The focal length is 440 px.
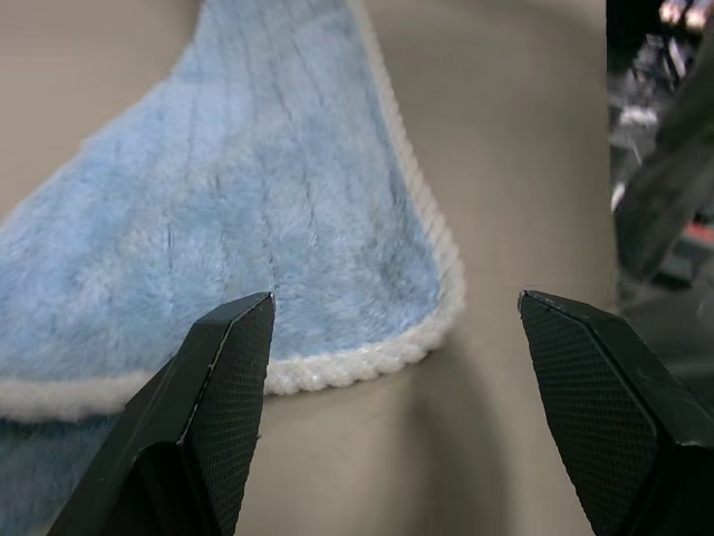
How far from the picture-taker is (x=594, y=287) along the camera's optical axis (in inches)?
5.63

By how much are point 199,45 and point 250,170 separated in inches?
4.23

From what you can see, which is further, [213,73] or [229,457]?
[213,73]

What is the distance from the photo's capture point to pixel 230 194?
142mm

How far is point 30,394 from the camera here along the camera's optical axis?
0.095m

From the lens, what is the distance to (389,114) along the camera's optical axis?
18.6cm

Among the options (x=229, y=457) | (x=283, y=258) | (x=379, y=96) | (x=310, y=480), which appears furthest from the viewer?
(x=379, y=96)

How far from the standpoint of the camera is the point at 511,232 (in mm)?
154

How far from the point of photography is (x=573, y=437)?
78 millimetres

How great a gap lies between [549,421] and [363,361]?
0.046 meters

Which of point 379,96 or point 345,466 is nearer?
point 345,466

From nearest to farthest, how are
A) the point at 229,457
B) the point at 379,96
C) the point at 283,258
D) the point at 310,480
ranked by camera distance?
the point at 229,457
the point at 310,480
the point at 283,258
the point at 379,96

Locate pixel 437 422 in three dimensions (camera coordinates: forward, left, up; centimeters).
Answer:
(10.9, -2.0, -3.8)

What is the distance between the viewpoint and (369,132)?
0.591 feet

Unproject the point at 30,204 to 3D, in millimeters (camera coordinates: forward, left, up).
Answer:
(136, 103, 21)

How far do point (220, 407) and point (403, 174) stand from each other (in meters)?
0.122

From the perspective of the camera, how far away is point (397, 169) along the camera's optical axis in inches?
6.72

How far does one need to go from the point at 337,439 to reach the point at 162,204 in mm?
89

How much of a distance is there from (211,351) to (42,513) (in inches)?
2.11

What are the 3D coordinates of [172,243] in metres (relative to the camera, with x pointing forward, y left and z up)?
(0.126, 0.053, 0.007)

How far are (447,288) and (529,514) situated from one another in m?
0.062

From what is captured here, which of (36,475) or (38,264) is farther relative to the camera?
(38,264)

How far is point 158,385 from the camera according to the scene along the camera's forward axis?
0.066 metres
